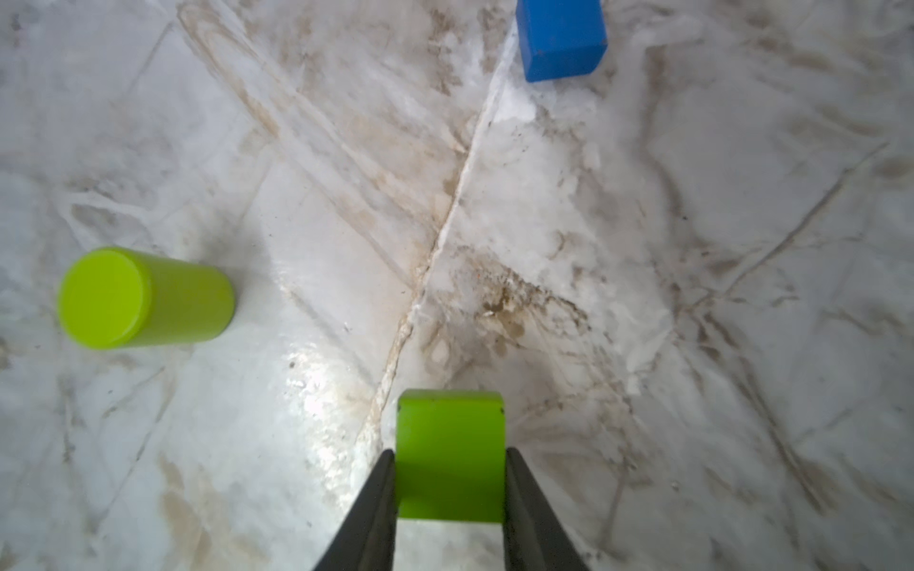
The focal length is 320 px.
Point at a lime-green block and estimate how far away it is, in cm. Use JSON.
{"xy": [449, 457], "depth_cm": 8.4}
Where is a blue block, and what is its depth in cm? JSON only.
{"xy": [560, 26], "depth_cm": 12.4}
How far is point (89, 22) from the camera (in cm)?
14.8
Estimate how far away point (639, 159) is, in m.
0.134
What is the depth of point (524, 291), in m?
0.130
